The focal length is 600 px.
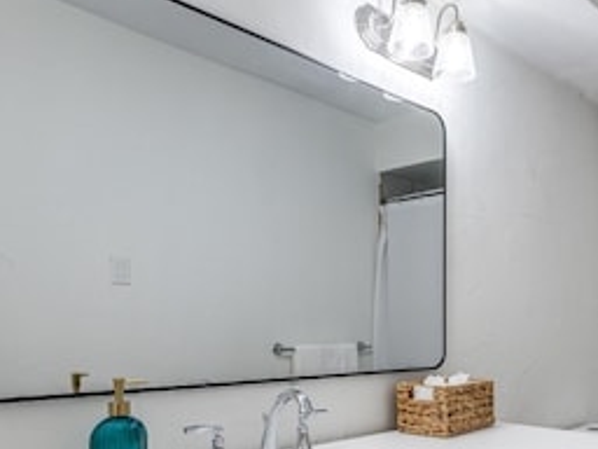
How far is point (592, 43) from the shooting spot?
2019mm

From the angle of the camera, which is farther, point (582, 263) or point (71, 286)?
point (582, 263)

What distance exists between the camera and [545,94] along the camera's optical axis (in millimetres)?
2276

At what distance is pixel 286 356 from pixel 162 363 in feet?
1.00

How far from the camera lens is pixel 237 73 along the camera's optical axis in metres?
1.44

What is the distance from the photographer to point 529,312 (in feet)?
6.76

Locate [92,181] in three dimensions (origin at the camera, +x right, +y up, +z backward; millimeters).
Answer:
(-360, 65, -1218)

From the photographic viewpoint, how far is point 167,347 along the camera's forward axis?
4.03 ft

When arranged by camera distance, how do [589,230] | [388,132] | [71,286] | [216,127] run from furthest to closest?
1. [589,230]
2. [388,132]
3. [216,127]
4. [71,286]

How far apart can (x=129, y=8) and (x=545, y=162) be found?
1.56m

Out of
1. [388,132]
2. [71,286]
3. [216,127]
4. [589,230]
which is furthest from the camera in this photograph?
[589,230]

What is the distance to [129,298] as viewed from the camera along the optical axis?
47.7 inches

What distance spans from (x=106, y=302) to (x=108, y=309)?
0.5 inches

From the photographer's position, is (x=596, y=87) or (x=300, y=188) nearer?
(x=300, y=188)

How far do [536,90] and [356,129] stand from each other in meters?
0.97

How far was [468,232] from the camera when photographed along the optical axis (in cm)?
188

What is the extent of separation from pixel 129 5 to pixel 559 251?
170cm

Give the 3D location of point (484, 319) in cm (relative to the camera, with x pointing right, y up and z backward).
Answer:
(61, -31, -189)

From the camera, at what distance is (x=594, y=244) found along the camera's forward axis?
2.44 m

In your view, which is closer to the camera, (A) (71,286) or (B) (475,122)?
(A) (71,286)

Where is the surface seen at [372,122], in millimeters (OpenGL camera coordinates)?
(212, 262, -1679)

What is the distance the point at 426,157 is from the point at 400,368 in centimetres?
62

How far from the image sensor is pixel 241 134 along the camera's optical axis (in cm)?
144
